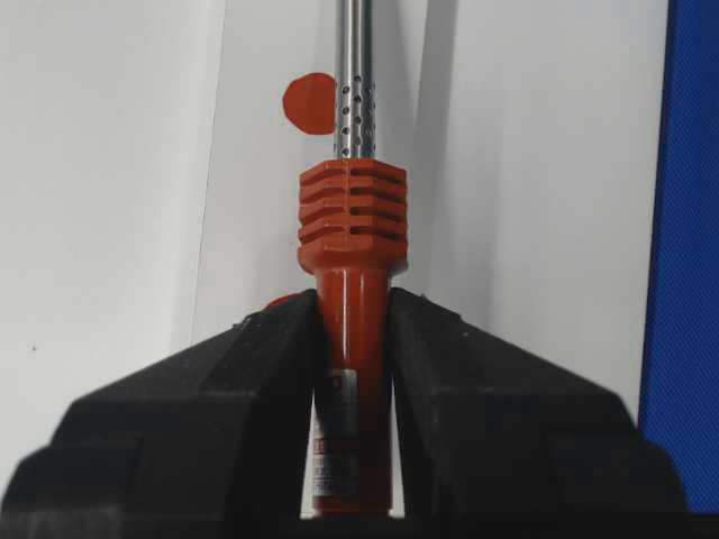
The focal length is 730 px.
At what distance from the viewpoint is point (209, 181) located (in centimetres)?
19.9

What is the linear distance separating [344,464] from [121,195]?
113mm

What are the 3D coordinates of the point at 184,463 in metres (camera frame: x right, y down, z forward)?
(-0.017, 0.018, 0.073)

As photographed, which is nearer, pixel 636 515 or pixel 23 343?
pixel 636 515

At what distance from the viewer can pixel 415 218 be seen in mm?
224

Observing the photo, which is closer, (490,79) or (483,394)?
(483,394)

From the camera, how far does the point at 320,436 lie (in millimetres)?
146

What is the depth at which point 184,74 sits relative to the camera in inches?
8.41

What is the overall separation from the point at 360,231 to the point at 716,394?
0.519 feet

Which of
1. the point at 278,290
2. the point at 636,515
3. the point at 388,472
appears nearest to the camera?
the point at 636,515

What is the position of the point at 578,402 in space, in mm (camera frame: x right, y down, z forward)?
(25, 14, 82)

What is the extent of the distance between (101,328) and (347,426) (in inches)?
3.92

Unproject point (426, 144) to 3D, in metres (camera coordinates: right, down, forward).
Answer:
(0.022, -0.042, 0.225)

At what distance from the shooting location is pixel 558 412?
0.080 m

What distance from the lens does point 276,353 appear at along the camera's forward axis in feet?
0.343

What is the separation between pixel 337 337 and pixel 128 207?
9.5 cm

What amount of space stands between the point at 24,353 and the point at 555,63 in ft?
0.602

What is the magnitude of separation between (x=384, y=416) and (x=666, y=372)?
0.442 ft

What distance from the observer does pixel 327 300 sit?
0.498 ft

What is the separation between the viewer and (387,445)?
0.146m

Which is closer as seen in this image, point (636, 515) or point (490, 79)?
point (636, 515)

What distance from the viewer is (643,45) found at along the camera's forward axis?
23.7 cm

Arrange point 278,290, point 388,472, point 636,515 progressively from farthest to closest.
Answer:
1. point 278,290
2. point 388,472
3. point 636,515
